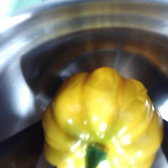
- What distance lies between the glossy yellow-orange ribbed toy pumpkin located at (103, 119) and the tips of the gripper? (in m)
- About 0.048 metres.
